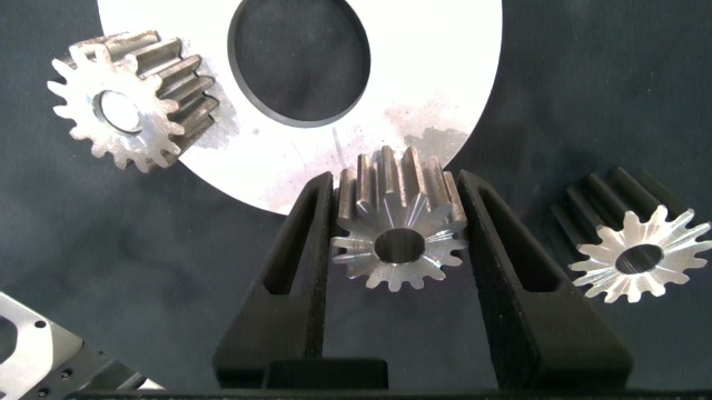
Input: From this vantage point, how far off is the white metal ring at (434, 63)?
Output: 12.5 cm
